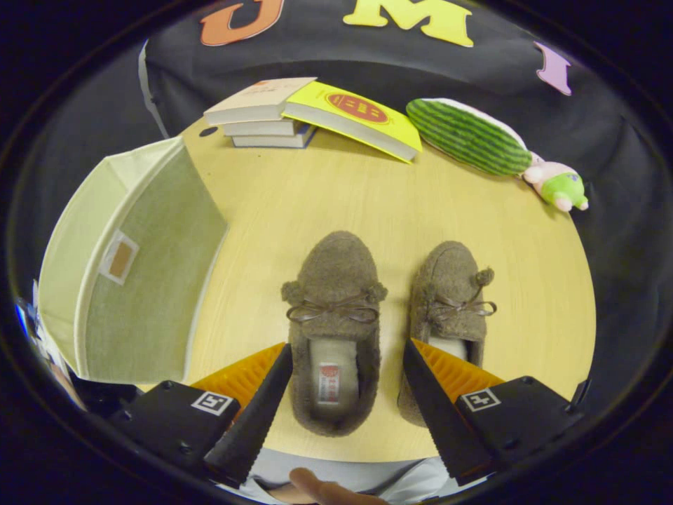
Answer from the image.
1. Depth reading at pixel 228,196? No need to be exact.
361 mm.
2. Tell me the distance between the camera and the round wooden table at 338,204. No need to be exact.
356 mm.
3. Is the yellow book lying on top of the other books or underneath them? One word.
on
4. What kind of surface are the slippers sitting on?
light wood tabletop
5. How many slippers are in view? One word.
two
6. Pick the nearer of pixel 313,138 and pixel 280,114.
Pixel 280,114.
